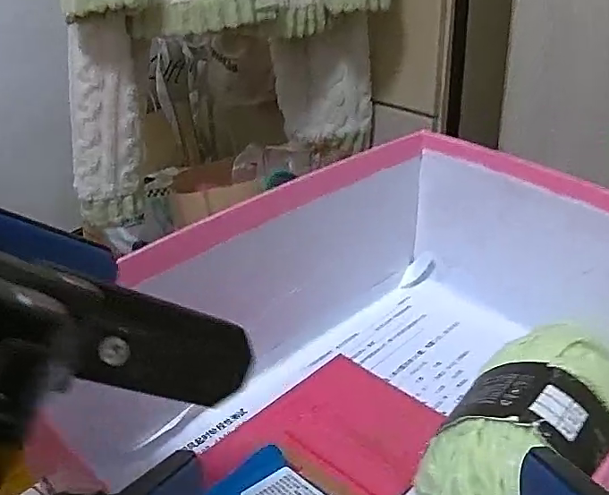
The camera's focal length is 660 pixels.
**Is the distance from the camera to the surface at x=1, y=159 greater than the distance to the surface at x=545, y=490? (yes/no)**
Yes

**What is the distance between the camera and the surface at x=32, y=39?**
Approximately 138.9cm.

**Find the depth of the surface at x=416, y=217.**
That's 43.4cm.

